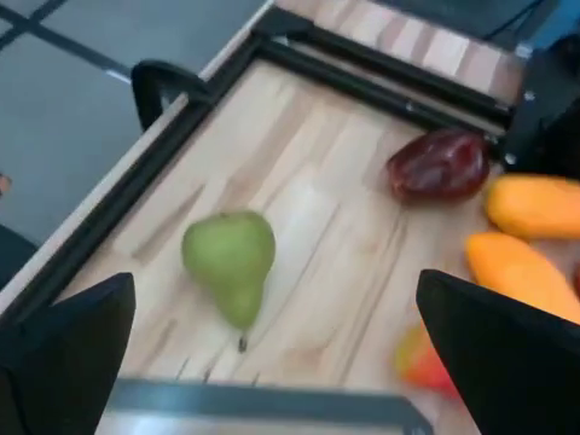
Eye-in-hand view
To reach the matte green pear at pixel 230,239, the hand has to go left.
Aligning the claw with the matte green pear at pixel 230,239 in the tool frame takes 0.018 meters to the left and 0.057 meters down.
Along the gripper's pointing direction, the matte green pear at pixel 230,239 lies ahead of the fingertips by 0.173 meters.
